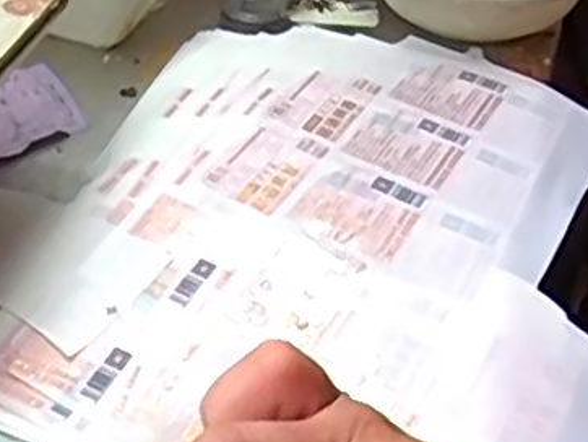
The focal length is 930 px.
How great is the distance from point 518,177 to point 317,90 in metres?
0.149

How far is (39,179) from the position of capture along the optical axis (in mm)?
594

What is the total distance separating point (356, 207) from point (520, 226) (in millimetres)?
100

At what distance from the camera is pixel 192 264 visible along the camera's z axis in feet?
1.793

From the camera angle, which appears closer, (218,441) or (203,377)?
(218,441)

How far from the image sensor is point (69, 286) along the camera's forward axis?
0.540 meters

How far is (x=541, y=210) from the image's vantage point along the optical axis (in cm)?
59.4

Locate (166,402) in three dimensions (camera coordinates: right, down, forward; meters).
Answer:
(-0.067, 0.095, 0.490)

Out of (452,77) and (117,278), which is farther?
(452,77)

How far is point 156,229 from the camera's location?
56.5cm

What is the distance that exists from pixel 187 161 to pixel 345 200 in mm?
106

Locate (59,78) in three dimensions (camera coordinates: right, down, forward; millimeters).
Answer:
(-169, -102, 656)

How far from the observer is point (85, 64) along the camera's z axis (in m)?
0.673

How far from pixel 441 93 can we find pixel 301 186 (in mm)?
143

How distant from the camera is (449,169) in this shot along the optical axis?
610 millimetres

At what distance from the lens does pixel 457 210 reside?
22.89 inches

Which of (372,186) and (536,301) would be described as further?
(372,186)

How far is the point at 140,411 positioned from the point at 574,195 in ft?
1.001

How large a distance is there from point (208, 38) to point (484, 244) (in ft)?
0.885

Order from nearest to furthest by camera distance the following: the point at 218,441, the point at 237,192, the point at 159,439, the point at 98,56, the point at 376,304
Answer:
the point at 218,441, the point at 159,439, the point at 376,304, the point at 237,192, the point at 98,56

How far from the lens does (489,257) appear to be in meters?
0.562

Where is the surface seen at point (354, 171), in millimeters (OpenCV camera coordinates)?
(39, -32, 601)

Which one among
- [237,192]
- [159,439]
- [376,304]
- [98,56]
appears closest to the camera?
[159,439]
